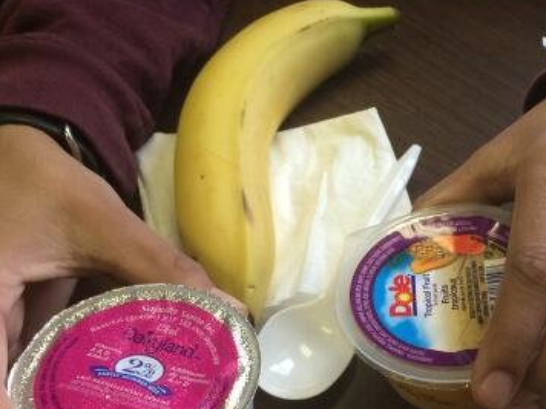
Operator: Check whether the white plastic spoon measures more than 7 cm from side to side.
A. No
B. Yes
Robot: A. No
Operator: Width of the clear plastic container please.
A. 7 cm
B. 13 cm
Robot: A. 7 cm
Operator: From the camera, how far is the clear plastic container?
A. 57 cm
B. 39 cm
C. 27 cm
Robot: B. 39 cm
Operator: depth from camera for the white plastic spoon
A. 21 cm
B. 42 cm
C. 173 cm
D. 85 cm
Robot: B. 42 cm
